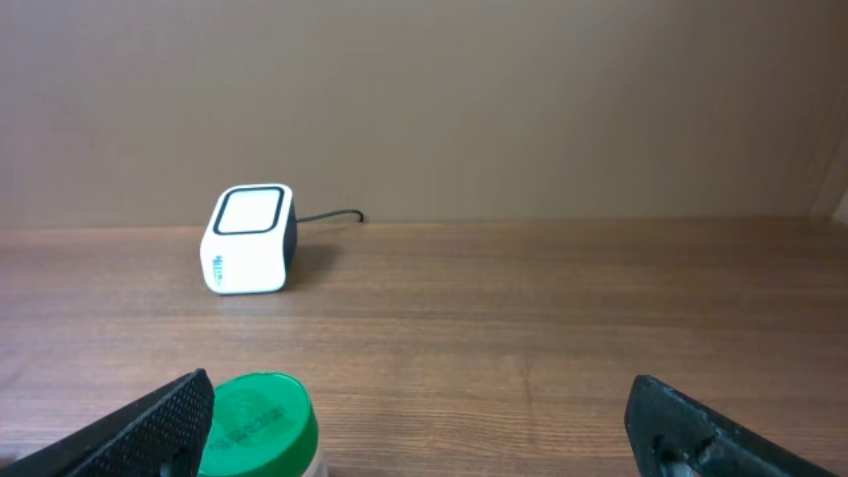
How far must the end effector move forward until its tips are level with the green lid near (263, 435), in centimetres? 7.4
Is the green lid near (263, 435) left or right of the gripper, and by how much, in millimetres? left: 75
